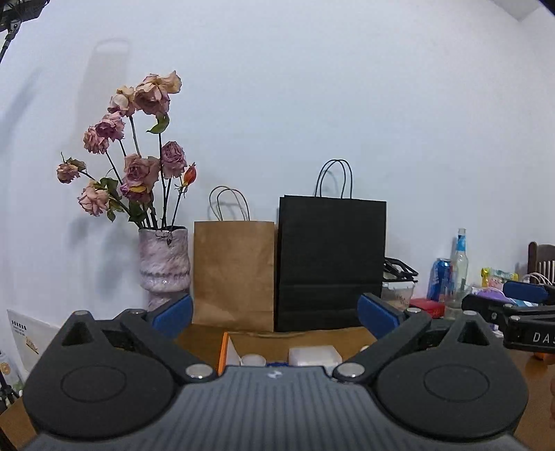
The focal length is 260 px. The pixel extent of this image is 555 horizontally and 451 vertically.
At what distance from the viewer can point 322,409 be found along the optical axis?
0.150 ft

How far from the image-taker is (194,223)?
66.6cm

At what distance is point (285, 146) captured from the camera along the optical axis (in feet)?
2.190

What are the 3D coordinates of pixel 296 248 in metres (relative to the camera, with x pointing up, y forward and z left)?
(-0.038, 0.580, -0.044)

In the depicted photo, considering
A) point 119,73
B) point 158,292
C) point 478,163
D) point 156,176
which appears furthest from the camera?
point 478,163

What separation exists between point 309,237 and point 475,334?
51.3cm

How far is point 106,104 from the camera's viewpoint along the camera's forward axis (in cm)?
62.4

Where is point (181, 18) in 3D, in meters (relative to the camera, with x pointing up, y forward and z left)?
(0.728, 0.614, 0.325)

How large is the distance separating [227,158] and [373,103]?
46.2 cm

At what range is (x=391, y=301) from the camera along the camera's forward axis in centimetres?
61.7

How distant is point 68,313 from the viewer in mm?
659

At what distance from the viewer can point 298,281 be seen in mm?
583

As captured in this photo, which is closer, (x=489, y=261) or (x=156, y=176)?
(x=156, y=176)

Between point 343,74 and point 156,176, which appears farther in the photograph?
point 343,74

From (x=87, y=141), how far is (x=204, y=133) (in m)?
0.316

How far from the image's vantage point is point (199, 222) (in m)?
0.641

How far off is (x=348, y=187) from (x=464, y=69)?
77.8 centimetres
